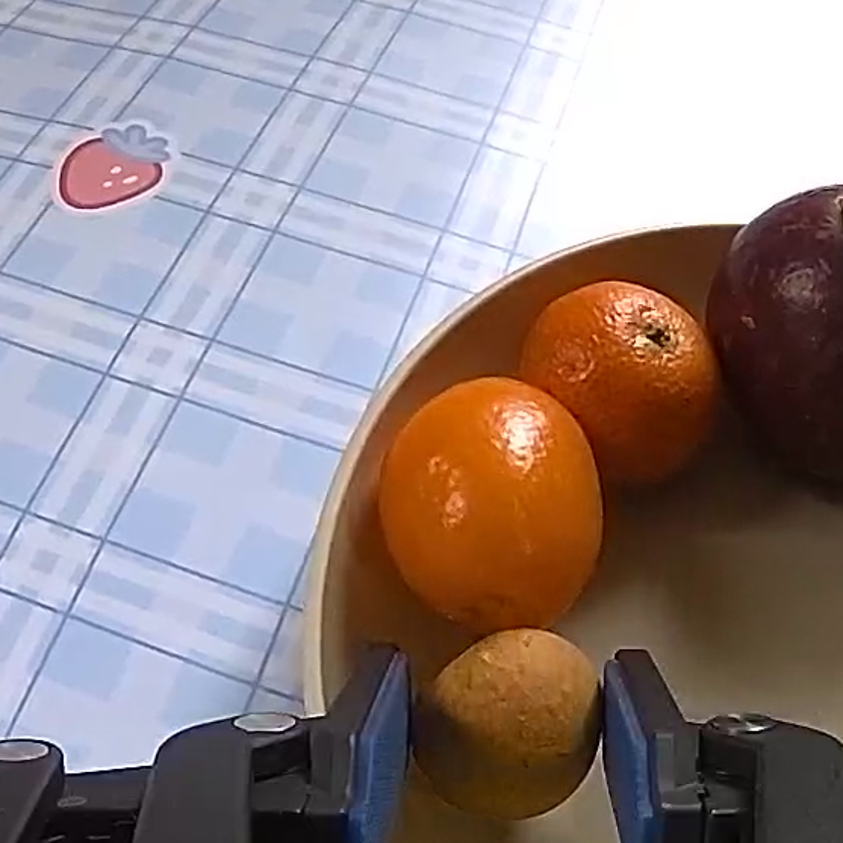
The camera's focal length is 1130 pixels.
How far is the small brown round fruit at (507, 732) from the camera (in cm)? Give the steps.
True span ≈ 2.5 cm
Edges: (507, 631), (507, 824)
Span in the image = 824 − 631 = 193 px
Depth = focal length × true span / span in the image = 1130 × 2.5 / 193 = 14.6 cm
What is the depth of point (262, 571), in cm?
19.3
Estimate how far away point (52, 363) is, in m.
0.21
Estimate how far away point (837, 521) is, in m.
0.22
